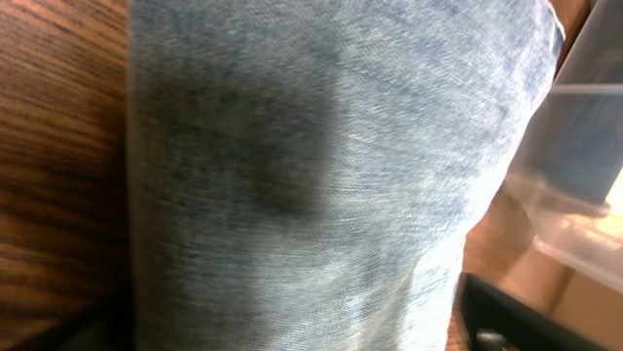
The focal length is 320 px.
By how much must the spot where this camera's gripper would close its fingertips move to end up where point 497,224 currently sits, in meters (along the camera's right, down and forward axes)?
(0.176, 0.012, 0.200)

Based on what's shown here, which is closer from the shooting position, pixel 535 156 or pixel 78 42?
pixel 78 42

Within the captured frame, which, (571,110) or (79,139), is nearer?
(79,139)

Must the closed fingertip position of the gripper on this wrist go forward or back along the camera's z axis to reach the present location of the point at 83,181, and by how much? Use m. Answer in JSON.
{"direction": "back", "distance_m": 0.018}

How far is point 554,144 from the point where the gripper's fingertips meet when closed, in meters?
0.233

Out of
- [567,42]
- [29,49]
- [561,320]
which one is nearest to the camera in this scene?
[29,49]

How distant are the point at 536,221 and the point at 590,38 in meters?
0.191

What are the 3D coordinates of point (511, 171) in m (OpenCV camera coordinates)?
(0.156, -0.004, 0.245)

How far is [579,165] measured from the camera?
224 mm

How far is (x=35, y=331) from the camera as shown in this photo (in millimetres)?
81

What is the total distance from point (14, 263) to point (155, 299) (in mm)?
34

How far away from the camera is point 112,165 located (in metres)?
0.080

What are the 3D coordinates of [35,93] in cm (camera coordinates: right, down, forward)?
(-5.9, -1.8, 6.7)

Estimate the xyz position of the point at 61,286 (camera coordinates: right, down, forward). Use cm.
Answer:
(-6.6, 2.9, 8.2)

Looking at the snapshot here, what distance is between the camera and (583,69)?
23.2cm

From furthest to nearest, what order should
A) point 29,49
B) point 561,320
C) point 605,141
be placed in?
point 561,320, point 605,141, point 29,49

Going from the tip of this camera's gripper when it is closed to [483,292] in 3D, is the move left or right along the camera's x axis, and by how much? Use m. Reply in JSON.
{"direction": "right", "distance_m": 0.045}

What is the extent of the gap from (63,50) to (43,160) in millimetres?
25

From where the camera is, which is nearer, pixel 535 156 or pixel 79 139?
pixel 79 139

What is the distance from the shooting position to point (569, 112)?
22.8 centimetres

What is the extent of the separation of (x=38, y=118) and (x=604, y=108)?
30.6 cm

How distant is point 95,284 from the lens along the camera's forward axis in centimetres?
8.7

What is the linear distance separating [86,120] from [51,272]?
40 millimetres

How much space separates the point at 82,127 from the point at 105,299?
0.041 metres

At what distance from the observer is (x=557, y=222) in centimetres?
30.3

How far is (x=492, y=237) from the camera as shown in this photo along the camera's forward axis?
0.298 metres

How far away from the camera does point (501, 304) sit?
0.241 ft
